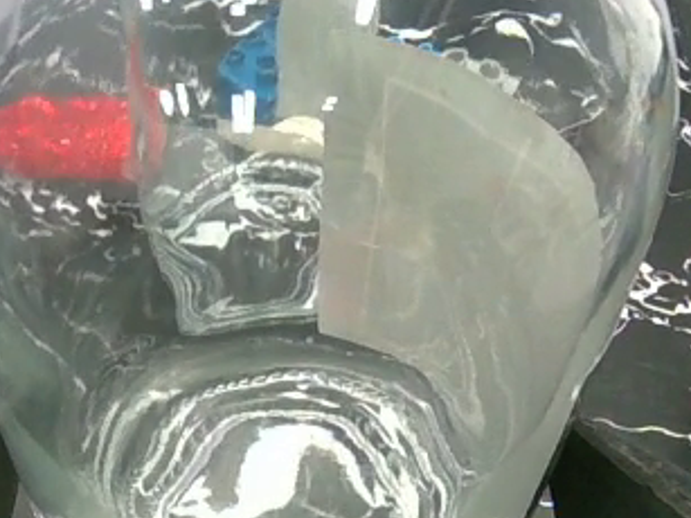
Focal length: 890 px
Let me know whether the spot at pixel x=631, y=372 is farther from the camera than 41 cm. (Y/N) N.
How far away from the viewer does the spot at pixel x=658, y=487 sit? About 11 cm.
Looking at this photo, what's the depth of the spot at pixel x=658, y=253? About 38 cm.
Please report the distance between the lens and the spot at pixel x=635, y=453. About 12 cm.
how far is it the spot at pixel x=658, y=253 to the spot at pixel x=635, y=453 About 27 cm.
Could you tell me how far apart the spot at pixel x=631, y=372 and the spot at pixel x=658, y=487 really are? About 23 cm.
